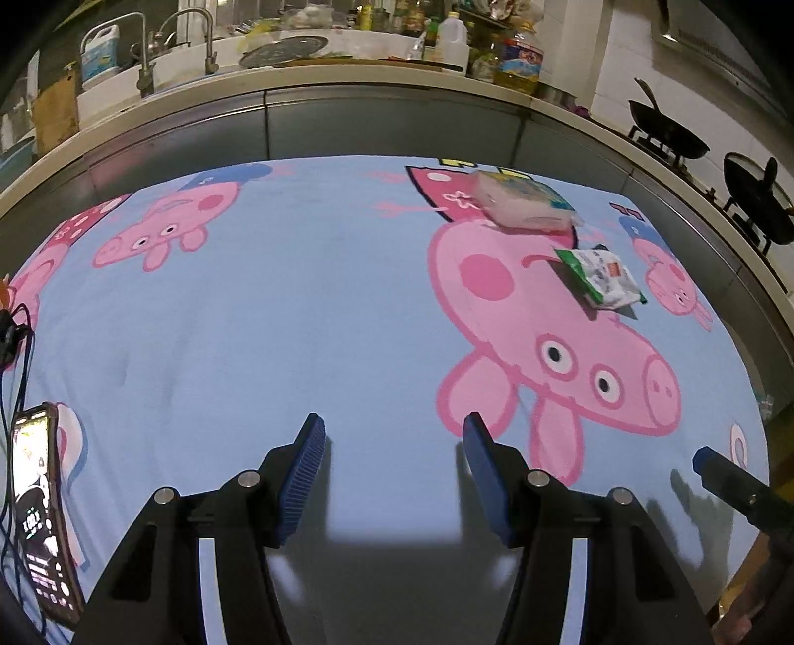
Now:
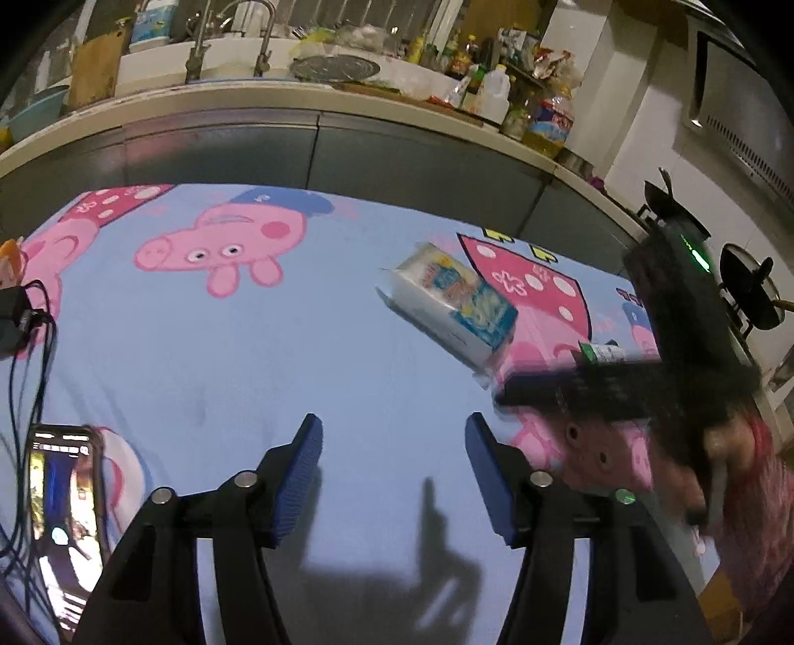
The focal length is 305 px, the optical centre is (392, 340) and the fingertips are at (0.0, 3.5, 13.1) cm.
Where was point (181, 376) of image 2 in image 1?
[114, 344]
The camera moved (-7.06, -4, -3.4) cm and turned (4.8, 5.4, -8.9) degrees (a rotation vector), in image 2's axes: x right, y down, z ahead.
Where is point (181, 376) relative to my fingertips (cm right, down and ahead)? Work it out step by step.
Match in image 1: (114, 344)
Lens distortion: too large to triangulate
Depth by eye: about 16.2 cm
Right of the camera: about -13.7 cm
Down from the camera: about 2.3 cm
From the fingertips = (right, down, depth) - fingertips = (-13.7, 2.3, 16.2) - (0.0, 3.5, 13.1) = (-13.7, -1.2, 3.1) cm
Between the fingers? no
